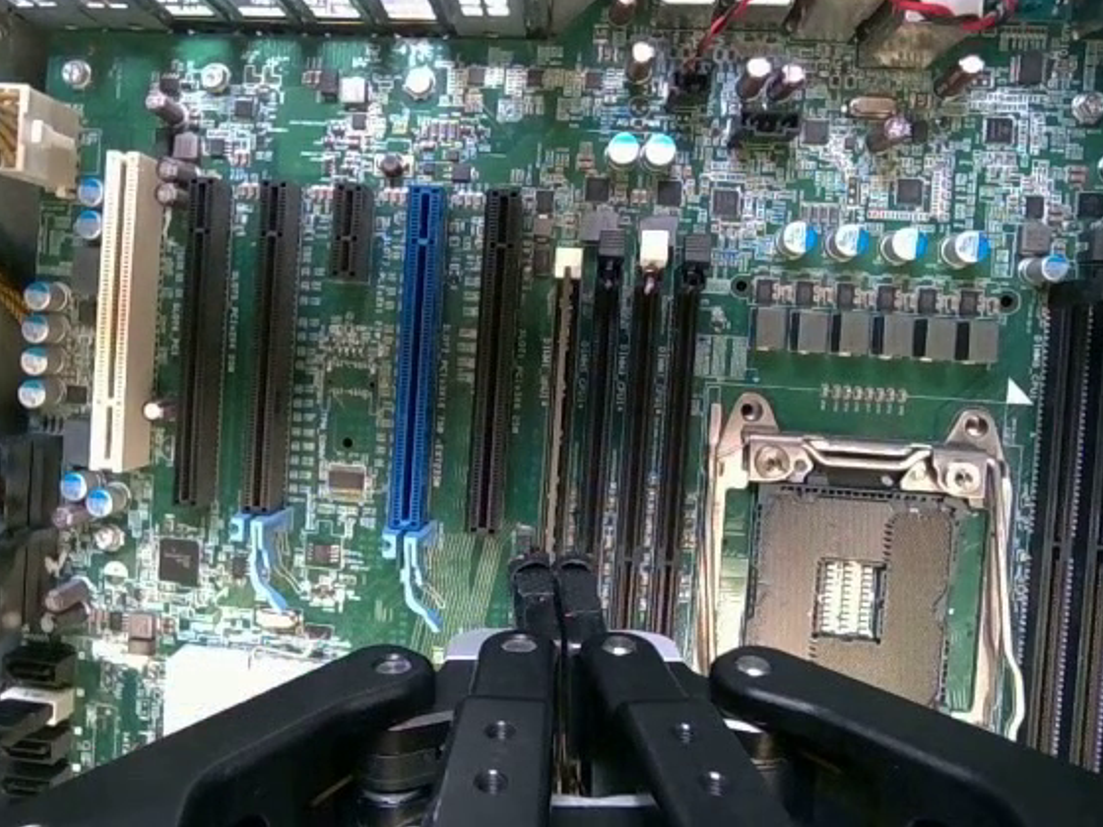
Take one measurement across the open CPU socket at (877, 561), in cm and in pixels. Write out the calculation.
True size ≈ 7.4 cm
Opposite edges: (702, 549), (1007, 571)
Apparent size = √((1007 - 702)² + (571 - 549)²) = 306 px
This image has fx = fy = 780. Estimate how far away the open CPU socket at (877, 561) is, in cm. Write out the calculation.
Distance = focal length × true size / apparent size = 780 × 7.4 / 306 = 18.9 cm
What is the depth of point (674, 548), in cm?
20.1
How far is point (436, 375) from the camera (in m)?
0.21
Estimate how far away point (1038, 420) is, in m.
0.20
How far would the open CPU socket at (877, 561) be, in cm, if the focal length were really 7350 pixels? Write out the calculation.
Distance = focal length × true size / apparent size = 7350 × 7.4 / 306 = 177.7 cm
